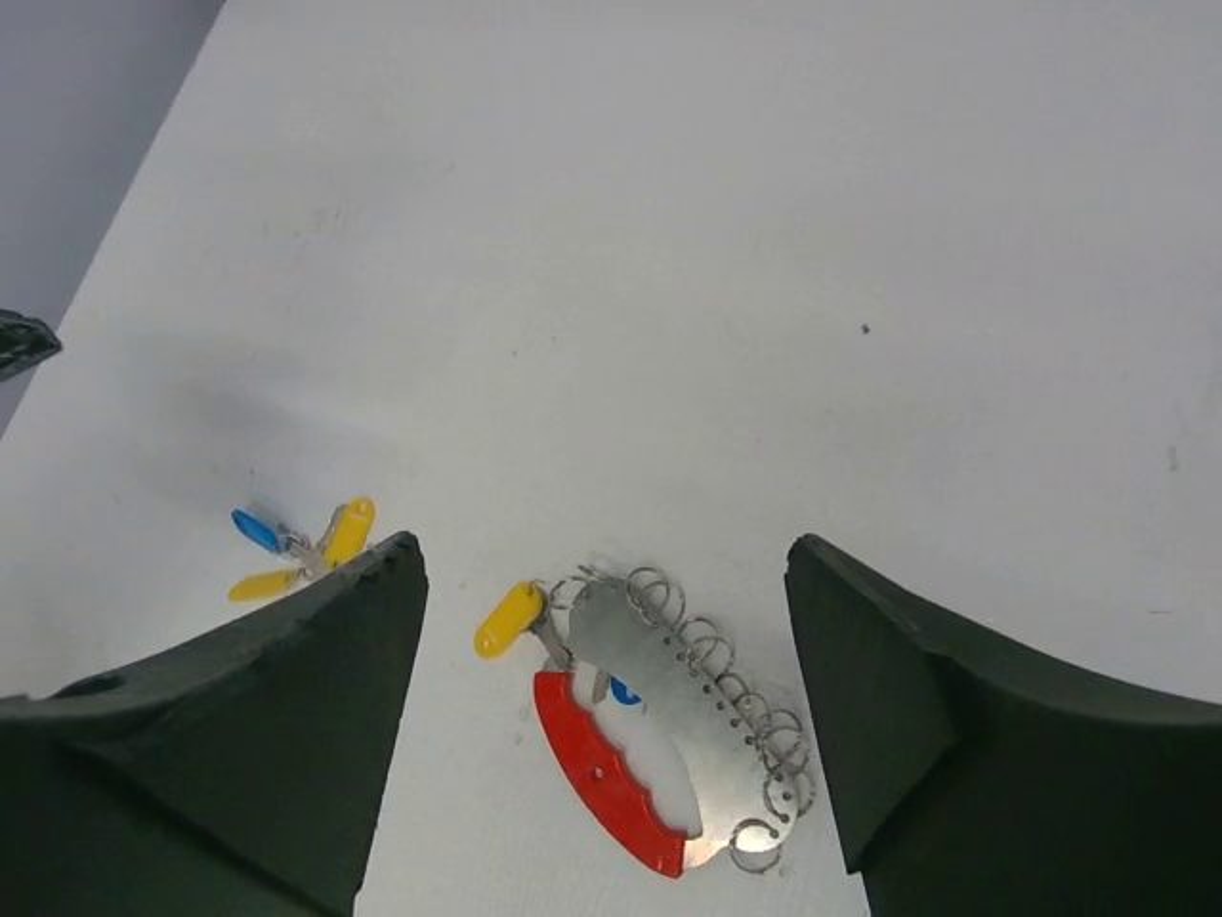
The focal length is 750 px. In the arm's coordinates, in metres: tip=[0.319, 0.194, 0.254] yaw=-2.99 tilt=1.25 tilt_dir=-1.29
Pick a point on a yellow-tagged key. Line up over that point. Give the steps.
Yellow-tagged key: at (524, 602)
Where the gripper would land: (776, 653)
Error right in the picture ~ -0.133 m
Error up in the picture ~ 0.030 m
Picture right, in the arm's axes = (cos(yaw), sin(yaw)) = (cos(-2.99), sin(-2.99)) = (-0.989, -0.151)
Picture up, in the arm's axes = (-sin(yaw), cos(yaw)) = (0.151, -0.989)
Move = error right * picture right + error up * picture up = -0.133 * (-0.989, -0.151) + 0.030 * (0.151, -0.989) = (0.136, -0.010) m
Target = tip + move = (0.319, 0.194) + (0.136, -0.010) = (0.455, 0.184) m
Distance to move = sqrt(0.136**2 + (-0.010)**2) = 0.136 m
Lined up before the move (within 0.02 m)? 0.136 >= 0.02, so no
